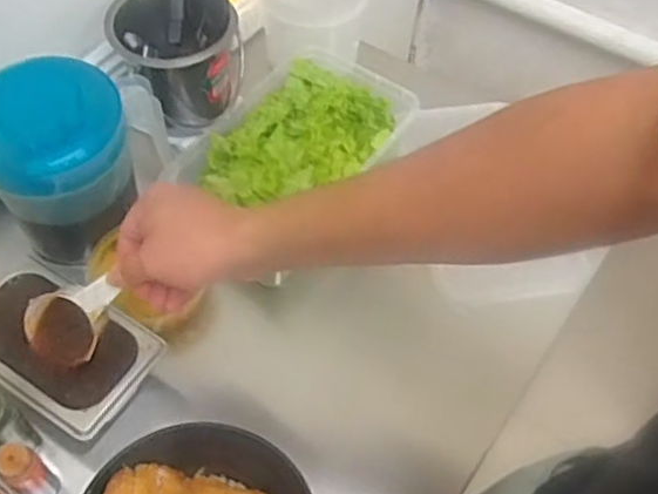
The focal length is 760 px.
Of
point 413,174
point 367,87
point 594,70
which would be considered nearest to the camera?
point 413,174

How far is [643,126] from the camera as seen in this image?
371 millimetres

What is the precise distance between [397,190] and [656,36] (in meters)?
1.24

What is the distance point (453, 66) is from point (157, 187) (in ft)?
4.43

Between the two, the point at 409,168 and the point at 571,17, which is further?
the point at 571,17

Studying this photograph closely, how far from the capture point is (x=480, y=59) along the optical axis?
1713mm

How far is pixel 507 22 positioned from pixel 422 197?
51.98 inches

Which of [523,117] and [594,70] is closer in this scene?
[523,117]

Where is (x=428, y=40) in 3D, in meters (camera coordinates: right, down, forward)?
(0.225, -0.467, 1.735)

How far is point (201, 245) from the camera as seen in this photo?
491mm

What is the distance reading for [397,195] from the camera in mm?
437

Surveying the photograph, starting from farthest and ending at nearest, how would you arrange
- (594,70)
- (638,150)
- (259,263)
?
(594,70) → (259,263) → (638,150)

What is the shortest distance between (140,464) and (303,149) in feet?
1.05

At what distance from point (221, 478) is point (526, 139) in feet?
1.19

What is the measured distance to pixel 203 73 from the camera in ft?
2.62

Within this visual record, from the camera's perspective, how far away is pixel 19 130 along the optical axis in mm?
624

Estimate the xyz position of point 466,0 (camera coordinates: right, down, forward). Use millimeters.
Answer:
(289, -519, 1620)

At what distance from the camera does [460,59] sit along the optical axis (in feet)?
5.69

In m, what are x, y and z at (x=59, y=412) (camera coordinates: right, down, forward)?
(-0.214, 0.131, 0.594)

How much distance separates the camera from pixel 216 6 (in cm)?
79.4

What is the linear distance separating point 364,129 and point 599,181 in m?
0.41

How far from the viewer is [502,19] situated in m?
1.63

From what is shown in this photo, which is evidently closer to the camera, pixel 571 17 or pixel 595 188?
pixel 595 188
